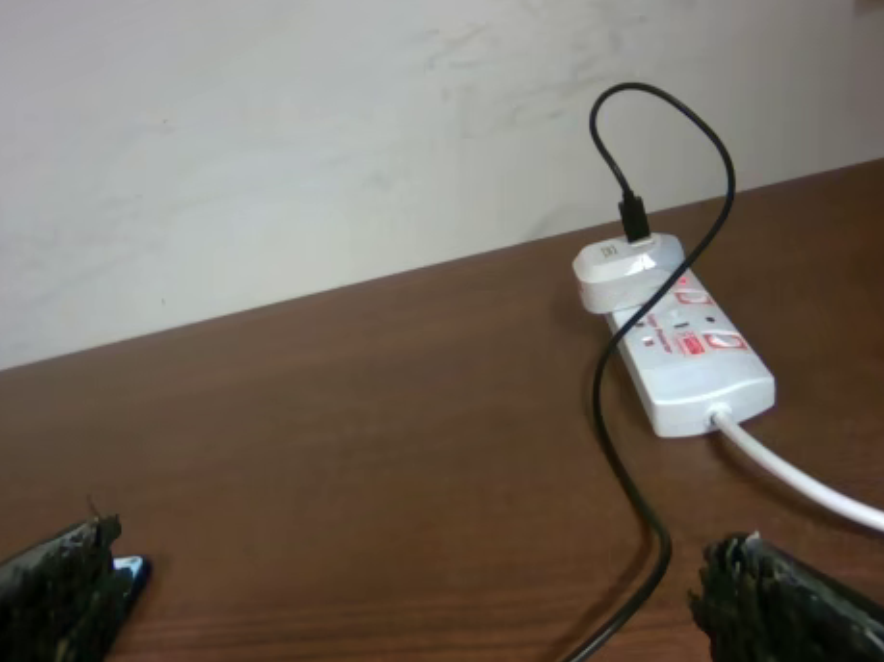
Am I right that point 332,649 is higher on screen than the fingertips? No.
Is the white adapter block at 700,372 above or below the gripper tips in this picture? The white adapter block at 700,372 appears above the gripper tips in the picture.
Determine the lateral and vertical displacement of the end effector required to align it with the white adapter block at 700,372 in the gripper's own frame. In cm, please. It's 15.2 cm to the right and 9.1 cm down.
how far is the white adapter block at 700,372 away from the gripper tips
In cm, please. 29.0 cm in a straight line.
